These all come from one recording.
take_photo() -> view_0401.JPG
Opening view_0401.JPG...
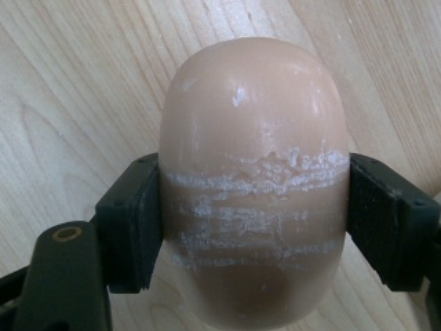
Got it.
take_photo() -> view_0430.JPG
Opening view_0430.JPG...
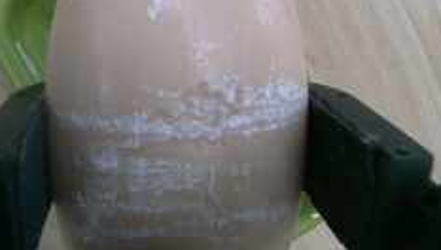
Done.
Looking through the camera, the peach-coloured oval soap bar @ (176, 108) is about 74 mm away.
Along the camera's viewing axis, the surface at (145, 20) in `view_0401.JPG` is 117 mm out.
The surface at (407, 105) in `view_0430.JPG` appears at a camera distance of 222 mm.
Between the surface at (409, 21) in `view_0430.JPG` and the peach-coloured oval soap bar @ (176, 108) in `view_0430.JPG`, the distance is 176 mm.
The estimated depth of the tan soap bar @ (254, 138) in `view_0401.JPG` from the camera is 74 mm.
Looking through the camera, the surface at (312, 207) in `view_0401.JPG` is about 77 mm away.
